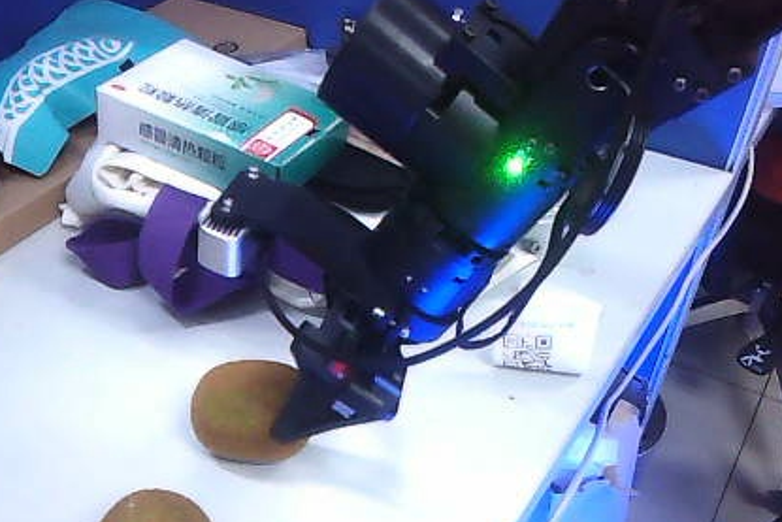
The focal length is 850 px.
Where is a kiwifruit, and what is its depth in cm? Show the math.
Position in the image: (240, 396)
Edges: (239, 362), (253, 461)
Apparent size = √((253 - 239)² + (461 - 362)²) = 100 px
Real size ≈ 5.7 cm
Depth = focal length · real size / apparent size = 850 · 5.7 / 100 = 48.5 cm
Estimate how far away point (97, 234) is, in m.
0.608
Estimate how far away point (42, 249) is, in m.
0.654
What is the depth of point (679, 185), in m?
0.704
